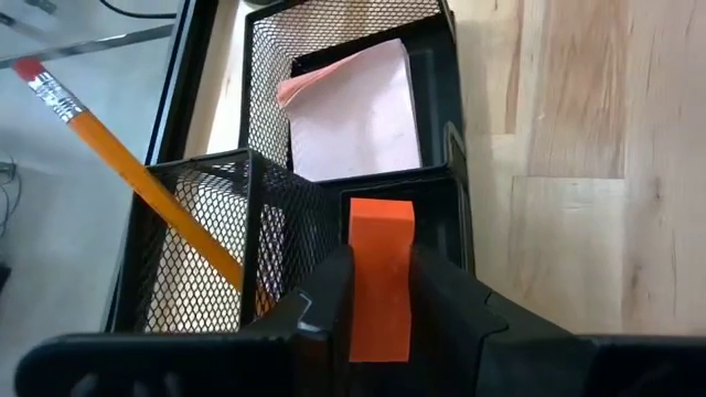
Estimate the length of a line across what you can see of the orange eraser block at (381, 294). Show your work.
Physical size ≈ 4.6 cm
Edge pixels: (381, 200), (381, 361)
Size in pixels = 361 − 200 = 161 px
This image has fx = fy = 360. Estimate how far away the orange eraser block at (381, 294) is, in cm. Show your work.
Depth = focal length × physical size / size in pixels = 360 × 4.6 / 161 = 10.3 cm
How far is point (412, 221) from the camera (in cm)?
9.9
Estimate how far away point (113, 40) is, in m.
2.100
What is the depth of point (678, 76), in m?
0.149
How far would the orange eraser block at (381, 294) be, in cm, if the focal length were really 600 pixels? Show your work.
Depth = focal length × physical size / size in pixels = 600 × 4.6 / 161 = 17.1 cm
